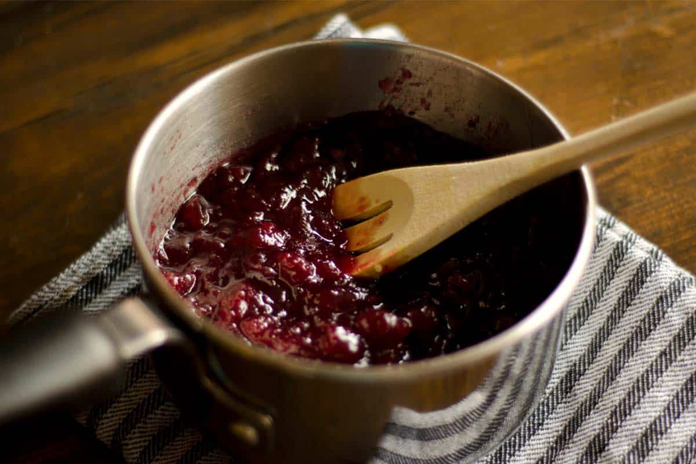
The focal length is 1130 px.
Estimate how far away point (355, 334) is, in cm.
44.6
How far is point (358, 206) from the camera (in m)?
0.50
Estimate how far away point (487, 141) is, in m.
0.52
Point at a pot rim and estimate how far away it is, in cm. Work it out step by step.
Position in the image: (341, 369)
Edges: (129, 198), (567, 299)
Span in the image = sqrt((567 - 129)**2 + (299 - 198)**2) = 449 px
True span ~ 15.5 cm
Distance = focal length * true span / span in the image = 1130 * 15.5 / 449 = 39.0 cm
